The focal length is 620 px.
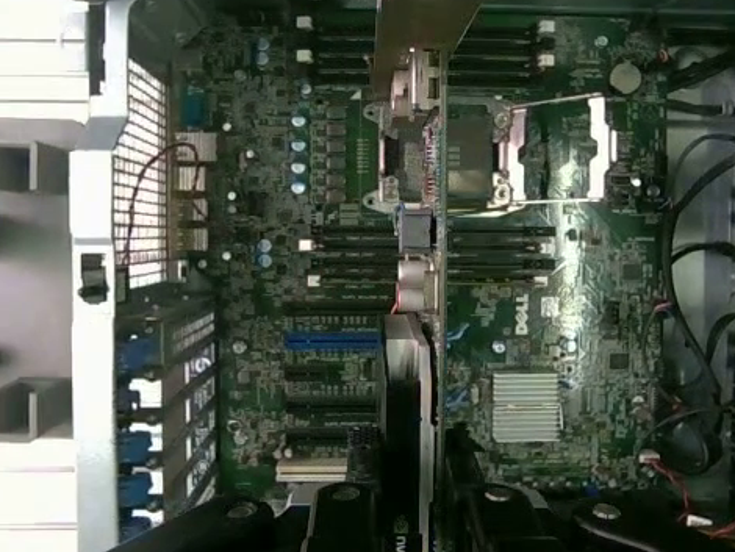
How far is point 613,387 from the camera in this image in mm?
394

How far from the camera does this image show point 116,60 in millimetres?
250

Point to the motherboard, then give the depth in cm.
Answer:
(573, 330), 39.1 cm

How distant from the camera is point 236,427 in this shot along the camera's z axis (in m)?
0.40

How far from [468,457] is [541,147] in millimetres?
291

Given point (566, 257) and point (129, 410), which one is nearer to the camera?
point (129, 410)

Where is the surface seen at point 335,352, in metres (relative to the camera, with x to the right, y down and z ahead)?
(-0.020, 0.048, 0.392)

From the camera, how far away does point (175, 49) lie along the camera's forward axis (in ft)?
1.08

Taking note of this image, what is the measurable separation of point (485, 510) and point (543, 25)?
1.094ft

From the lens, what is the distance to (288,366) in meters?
0.39

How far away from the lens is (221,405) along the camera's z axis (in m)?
0.40

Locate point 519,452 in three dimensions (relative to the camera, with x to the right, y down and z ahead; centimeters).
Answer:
(9.8, 11.4, 39.6)

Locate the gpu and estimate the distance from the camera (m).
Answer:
(410, 346), 0.140 m

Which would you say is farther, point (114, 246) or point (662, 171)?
point (662, 171)

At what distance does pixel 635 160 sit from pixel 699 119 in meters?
0.06

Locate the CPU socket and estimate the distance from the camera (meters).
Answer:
(549, 150), 0.384 meters

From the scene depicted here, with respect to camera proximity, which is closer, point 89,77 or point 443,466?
point 443,466

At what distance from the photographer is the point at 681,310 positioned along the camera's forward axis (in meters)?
0.40

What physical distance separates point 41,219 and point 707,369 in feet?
1.41

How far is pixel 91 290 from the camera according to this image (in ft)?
0.78
